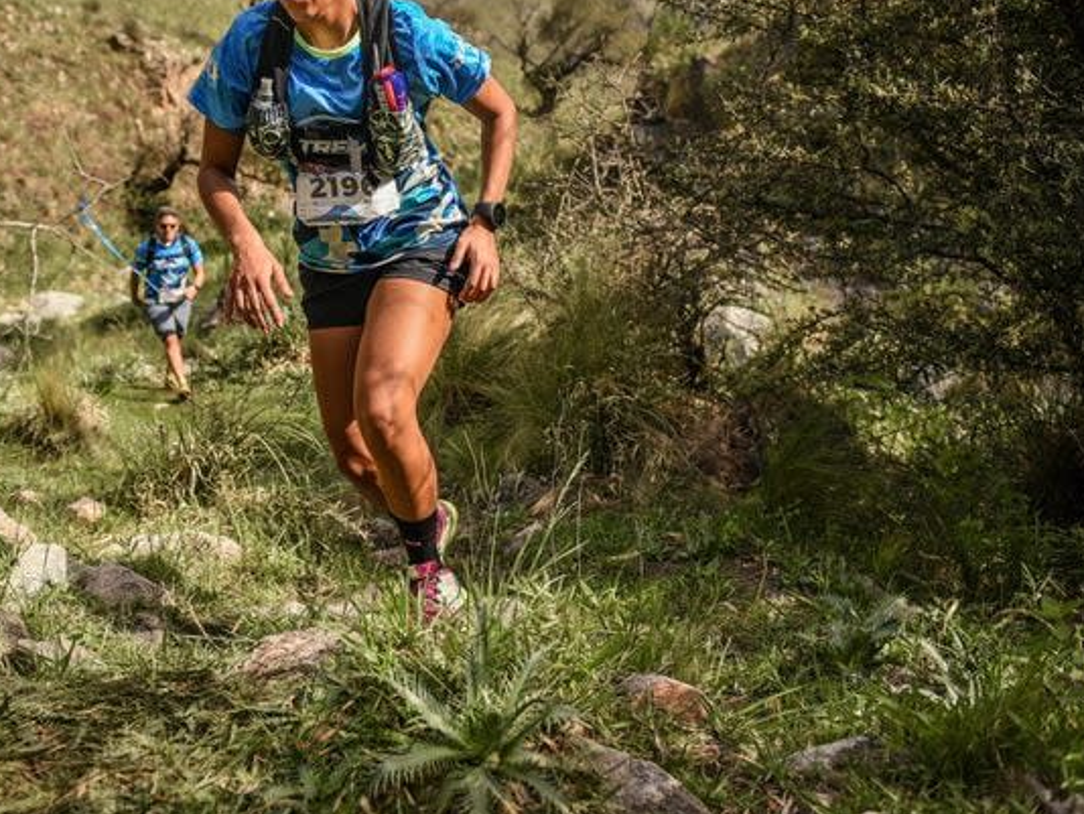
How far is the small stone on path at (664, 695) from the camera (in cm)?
230.3
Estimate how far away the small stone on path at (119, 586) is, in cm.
346.5
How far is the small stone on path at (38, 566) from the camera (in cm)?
343.0
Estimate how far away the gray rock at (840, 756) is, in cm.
209.8
